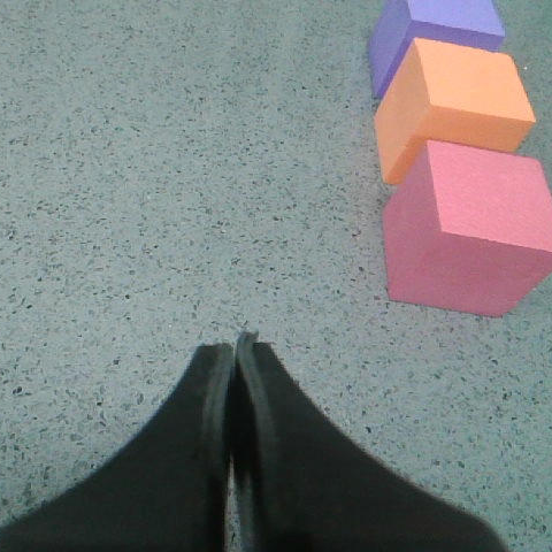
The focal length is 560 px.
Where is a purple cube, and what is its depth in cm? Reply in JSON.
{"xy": [462, 22], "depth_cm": 34.5}
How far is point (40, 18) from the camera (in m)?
0.37
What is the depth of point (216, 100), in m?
0.35
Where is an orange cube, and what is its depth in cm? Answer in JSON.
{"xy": [452, 92], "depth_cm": 29.7}
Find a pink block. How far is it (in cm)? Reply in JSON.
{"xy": [475, 236], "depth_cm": 24.4}
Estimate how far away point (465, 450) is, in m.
0.25
